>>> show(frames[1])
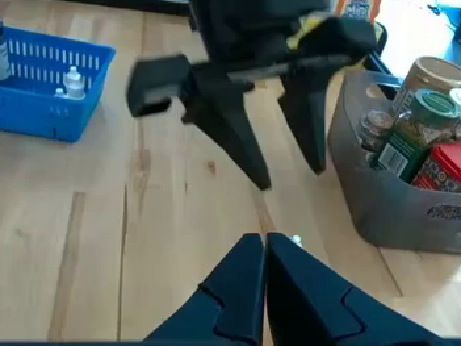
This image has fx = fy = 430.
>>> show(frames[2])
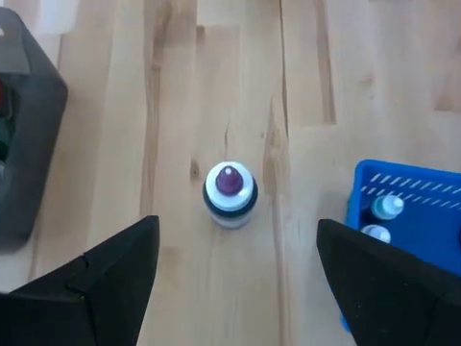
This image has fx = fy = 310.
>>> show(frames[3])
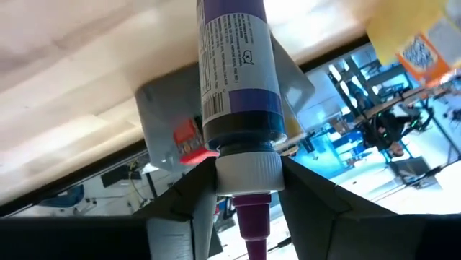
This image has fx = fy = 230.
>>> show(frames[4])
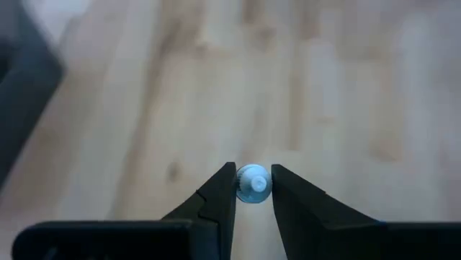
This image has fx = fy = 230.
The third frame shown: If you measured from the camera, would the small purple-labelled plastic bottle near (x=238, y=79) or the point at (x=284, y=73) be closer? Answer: The small purple-labelled plastic bottle near (x=238, y=79)
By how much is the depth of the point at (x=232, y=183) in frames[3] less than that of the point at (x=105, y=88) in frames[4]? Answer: 154 mm
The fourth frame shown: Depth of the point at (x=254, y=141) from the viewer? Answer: 247 mm
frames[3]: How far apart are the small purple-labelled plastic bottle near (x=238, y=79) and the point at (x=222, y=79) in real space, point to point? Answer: 7 mm
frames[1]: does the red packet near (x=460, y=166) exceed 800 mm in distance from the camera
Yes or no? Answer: No
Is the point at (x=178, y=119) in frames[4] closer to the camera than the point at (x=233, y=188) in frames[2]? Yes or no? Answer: No
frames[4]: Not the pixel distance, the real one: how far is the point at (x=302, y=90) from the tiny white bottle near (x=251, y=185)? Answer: 208 mm
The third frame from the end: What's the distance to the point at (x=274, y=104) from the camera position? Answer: 296 mm
